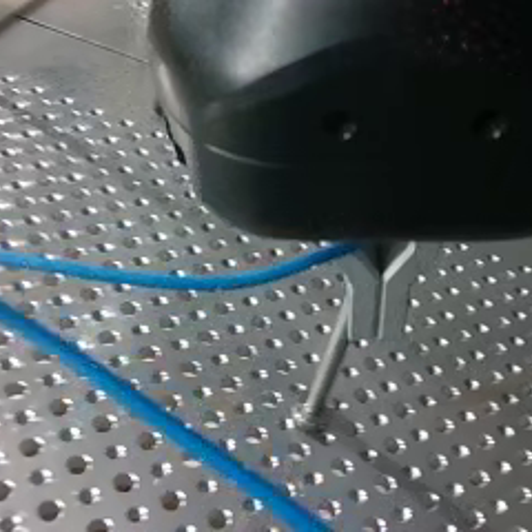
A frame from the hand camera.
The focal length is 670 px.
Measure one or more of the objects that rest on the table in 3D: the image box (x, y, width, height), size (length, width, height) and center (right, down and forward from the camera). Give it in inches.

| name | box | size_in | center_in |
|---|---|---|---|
| silver metal post | [295, 290, 57, 140] | [0.5, 0.4, 2.7] | [0.9, 1.8, 10.9] |

